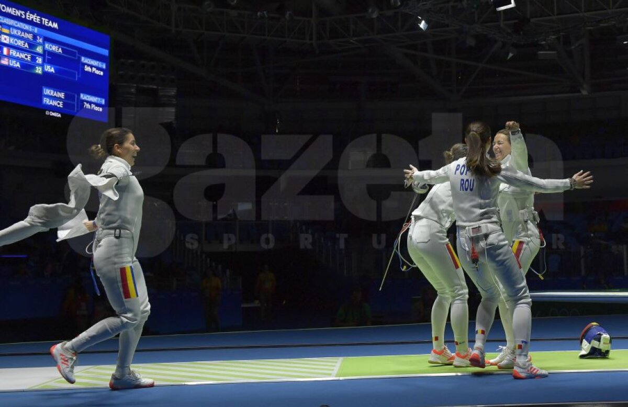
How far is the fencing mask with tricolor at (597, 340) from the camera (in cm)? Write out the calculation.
Edge pixels: (595, 322), (595, 358)
Physical size ≈ 31.4 cm
Apparent size = 358 − 322 = 36 px
Focal length ≈ 710 px
Distance from the camera = focal length × physical size / apparent size = 710 × 31.4 / 36 = 619.3 cm
